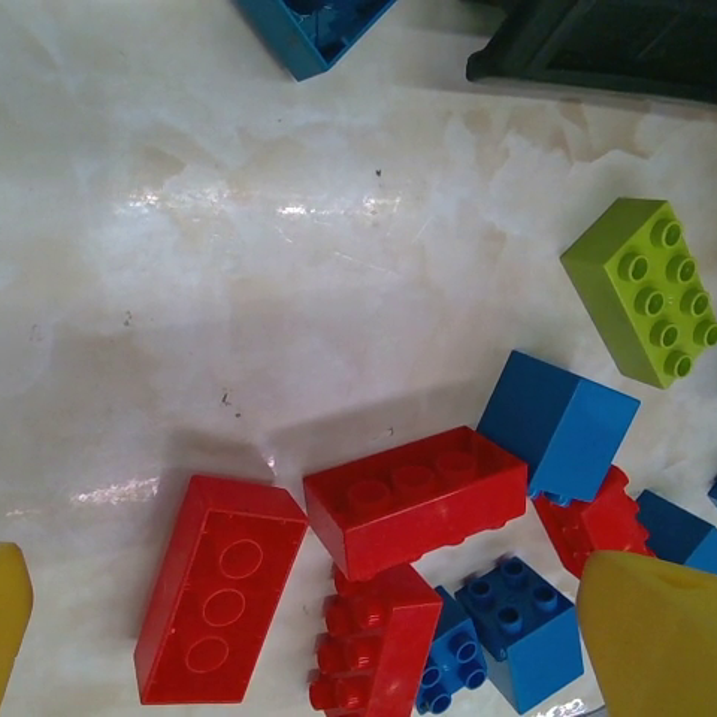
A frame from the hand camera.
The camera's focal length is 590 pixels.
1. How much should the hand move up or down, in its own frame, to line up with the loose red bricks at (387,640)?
down: 0.085 m
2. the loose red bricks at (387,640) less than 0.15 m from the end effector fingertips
yes
